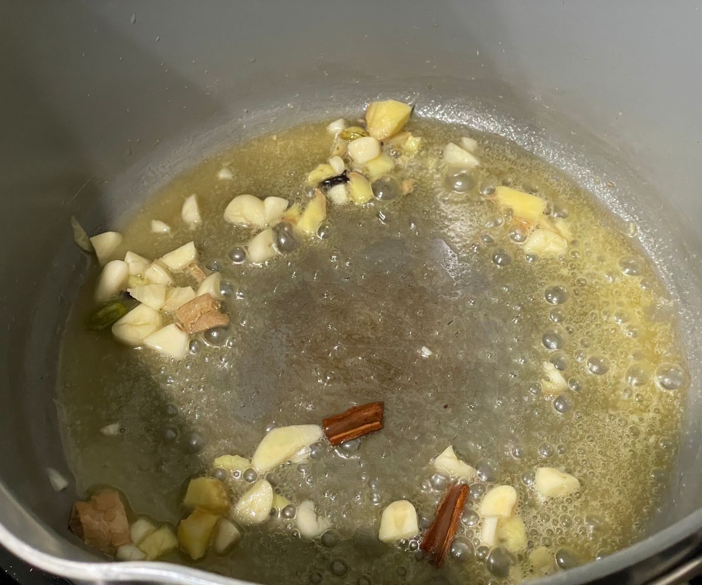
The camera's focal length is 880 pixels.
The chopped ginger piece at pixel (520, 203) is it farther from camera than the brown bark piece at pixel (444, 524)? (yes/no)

yes

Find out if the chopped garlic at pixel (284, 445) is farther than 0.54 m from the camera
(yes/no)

no

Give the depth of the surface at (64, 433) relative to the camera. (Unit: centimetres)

~26.2 cm

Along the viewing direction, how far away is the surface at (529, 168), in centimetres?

~30.3 cm

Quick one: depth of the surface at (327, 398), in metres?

~0.262 m

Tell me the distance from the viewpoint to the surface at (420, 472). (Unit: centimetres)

~25.3 cm

